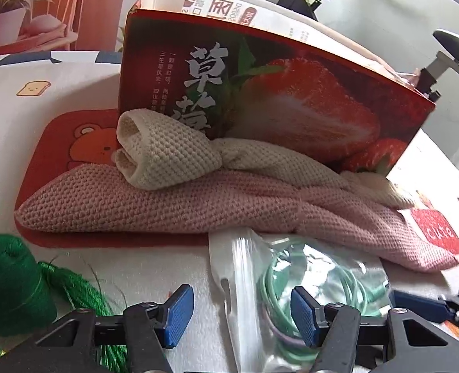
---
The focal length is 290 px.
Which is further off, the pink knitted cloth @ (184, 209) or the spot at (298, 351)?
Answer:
I think the pink knitted cloth @ (184, 209).
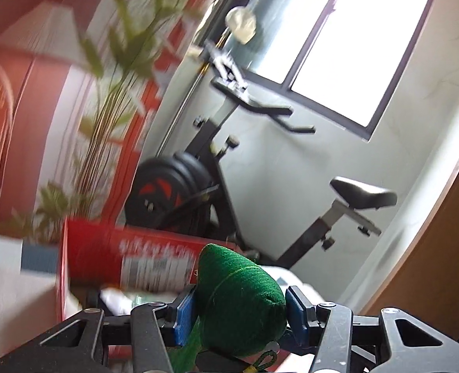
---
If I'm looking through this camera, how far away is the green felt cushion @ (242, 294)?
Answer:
I'd say 11.9 centimetres.
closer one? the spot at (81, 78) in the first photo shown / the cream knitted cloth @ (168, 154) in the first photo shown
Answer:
The cream knitted cloth @ (168, 154) in the first photo shown is closer.
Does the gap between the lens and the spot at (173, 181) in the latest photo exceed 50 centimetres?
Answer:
Yes.
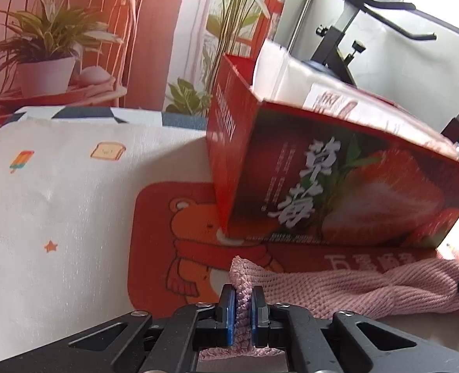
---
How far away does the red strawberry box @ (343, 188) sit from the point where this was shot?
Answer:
Estimated at 21.9 centimetres.
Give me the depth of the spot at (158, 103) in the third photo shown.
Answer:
That's 72.2 centimetres.
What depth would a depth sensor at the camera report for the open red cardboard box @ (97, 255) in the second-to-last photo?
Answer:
Roughly 37.8 centimetres.
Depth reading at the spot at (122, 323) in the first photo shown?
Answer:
The depth is 8.6 centimetres.
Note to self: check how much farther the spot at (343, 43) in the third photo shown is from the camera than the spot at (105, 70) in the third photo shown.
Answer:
49.9 centimetres farther.
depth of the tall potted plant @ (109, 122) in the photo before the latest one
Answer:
Depth: 74.3 centimetres.
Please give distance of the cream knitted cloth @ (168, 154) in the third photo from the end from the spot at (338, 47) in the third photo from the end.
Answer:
Close to 14.7 centimetres.
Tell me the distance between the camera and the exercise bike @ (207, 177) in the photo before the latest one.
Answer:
107.1 centimetres.
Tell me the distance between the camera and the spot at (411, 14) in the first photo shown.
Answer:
Roughly 78.1 centimetres from the viewpoint.
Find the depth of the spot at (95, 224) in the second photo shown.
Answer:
Close to 36.1 centimetres.
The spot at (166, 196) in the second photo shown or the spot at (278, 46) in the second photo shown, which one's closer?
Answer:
The closer one is the spot at (166, 196) in the second photo shown.
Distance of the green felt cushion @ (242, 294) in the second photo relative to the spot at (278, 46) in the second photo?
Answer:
About 146.3 centimetres, straight-line.
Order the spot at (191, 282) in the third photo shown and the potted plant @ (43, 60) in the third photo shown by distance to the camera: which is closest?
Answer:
Should be the spot at (191, 282) in the third photo shown.
